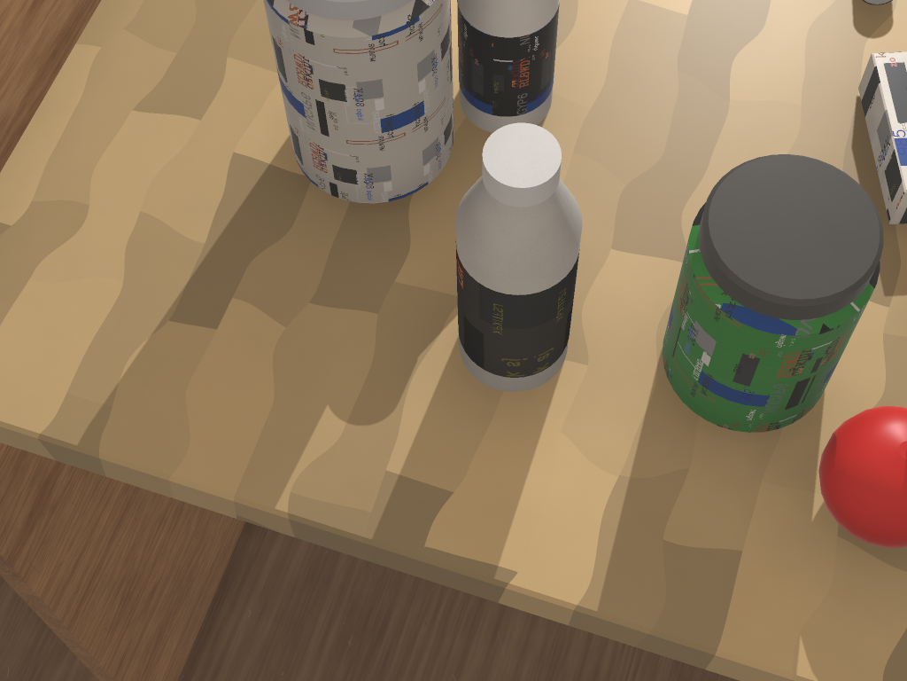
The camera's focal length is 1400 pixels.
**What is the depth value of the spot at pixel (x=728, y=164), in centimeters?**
about 71.0 cm

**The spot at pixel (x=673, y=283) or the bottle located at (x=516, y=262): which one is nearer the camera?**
the bottle located at (x=516, y=262)

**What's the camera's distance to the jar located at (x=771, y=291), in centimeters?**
about 53.9 cm

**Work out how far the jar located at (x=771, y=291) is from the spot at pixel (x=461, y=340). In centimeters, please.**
about 15.9 cm

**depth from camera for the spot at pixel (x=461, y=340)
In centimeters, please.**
about 64.3 cm

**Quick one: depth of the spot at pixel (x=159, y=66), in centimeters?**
about 74.5 cm

